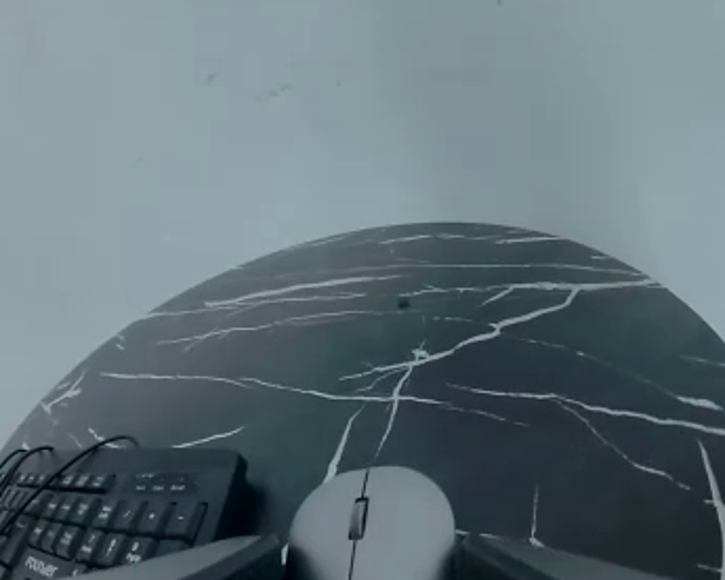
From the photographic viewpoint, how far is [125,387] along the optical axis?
29.9 centimetres

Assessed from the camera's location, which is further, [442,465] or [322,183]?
[322,183]

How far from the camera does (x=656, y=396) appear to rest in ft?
0.43

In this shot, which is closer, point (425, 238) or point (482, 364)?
point (482, 364)

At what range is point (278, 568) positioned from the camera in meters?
0.06

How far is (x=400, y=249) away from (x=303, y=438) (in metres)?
0.32

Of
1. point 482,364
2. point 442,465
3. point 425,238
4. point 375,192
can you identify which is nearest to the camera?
point 442,465

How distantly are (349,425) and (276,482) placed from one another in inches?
2.07

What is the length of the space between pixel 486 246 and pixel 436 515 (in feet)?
1.14

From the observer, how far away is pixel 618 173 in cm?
43.7

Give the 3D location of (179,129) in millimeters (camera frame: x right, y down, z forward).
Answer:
(-371, -355, 621)

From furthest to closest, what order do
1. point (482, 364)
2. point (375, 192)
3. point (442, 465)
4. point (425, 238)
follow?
point (375, 192) > point (425, 238) > point (482, 364) > point (442, 465)

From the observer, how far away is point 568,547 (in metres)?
0.08

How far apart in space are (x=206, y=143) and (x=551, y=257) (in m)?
0.65

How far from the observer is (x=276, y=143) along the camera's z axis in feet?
1.93

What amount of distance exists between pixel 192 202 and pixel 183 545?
739 millimetres

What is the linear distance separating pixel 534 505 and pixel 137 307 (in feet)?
3.72

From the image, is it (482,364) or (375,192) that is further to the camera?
(375,192)

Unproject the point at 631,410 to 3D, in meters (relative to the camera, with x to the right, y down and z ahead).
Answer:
(0.142, 0.053, 0.127)

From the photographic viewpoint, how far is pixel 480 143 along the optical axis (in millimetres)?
494

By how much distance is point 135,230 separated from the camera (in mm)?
770

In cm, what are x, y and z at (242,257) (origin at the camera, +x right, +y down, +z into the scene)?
(-26.9, -8.1, 71.7)

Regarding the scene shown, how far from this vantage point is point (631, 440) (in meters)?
0.11
